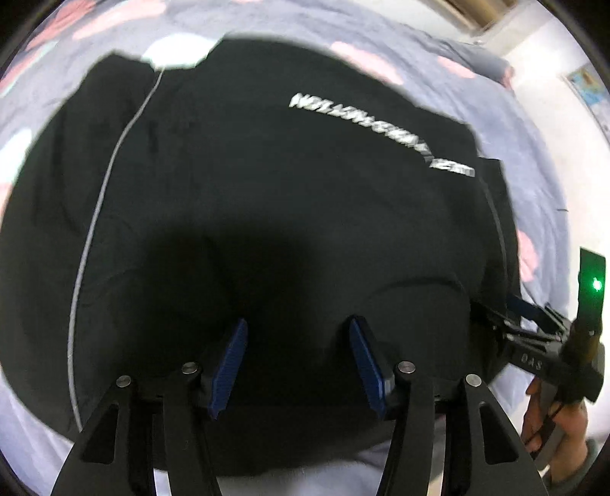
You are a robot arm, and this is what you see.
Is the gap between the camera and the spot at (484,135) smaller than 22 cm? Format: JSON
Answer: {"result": false}
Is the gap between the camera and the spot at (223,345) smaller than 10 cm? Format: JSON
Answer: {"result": true}
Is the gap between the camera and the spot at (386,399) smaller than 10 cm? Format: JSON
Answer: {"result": true}
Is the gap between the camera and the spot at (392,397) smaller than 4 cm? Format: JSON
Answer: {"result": false}
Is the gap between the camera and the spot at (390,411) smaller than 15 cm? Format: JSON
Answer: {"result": true}
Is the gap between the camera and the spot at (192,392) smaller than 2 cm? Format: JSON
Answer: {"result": false}
